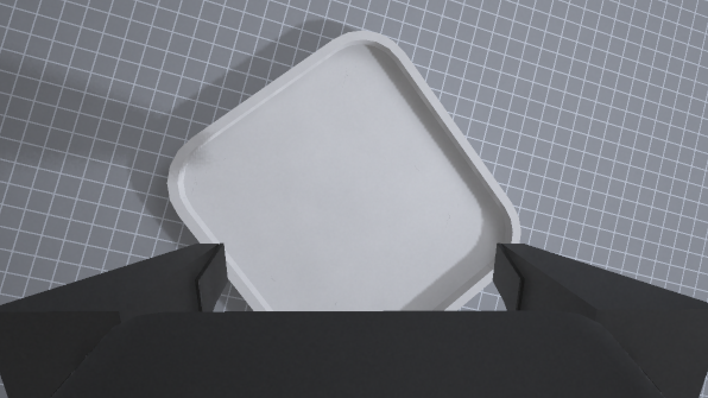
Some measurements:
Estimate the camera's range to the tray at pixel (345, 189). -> From the viewpoint of this photo, the tray is 17.6 centimetres away.
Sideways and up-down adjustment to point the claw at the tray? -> Relative to where the gripper currently aims, the tray lies 0.8 centimetres left and 0.2 centimetres up.
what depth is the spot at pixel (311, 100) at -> The camera is separated from the spot at pixel (311, 100) by 17.5 centimetres.
